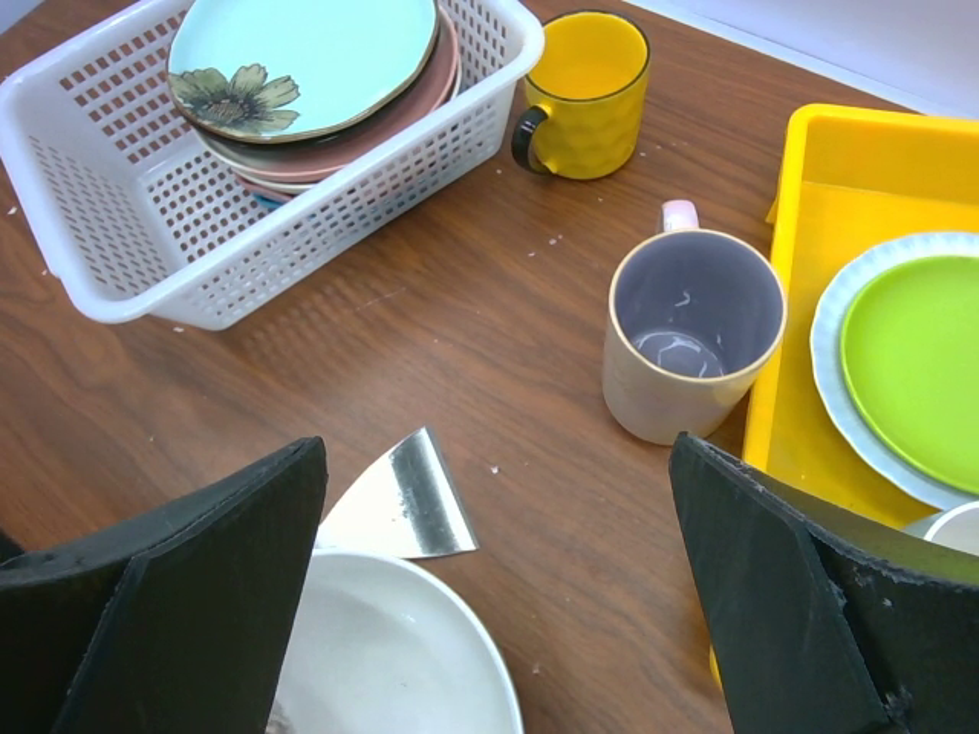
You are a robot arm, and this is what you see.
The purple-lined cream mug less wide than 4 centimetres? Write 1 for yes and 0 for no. 0
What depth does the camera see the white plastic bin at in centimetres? Approximately 49.2 centimetres
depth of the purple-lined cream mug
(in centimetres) Approximately 35.5 centimetres
